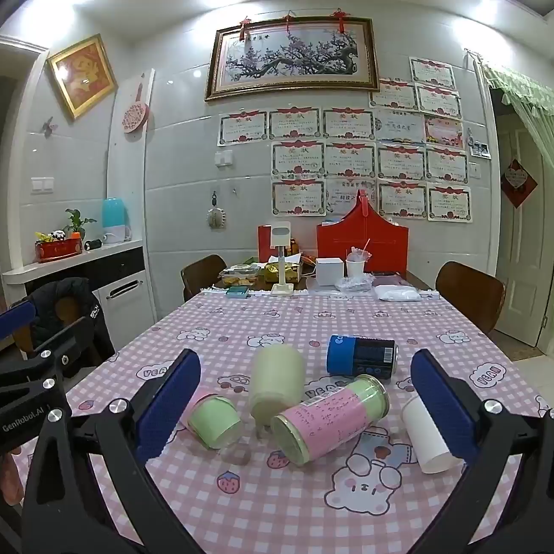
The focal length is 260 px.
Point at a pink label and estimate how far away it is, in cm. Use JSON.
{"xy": [327, 420], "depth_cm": 25.2}
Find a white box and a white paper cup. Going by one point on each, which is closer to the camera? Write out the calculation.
White box: pixel (327, 268), depth ≈ 97.0 cm
White paper cup: pixel (434, 458), depth ≈ 19.8 cm
Depths: 19.8 < 97.0
Closer: white paper cup
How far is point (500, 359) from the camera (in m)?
0.412
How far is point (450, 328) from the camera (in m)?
0.578
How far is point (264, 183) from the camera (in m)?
1.320
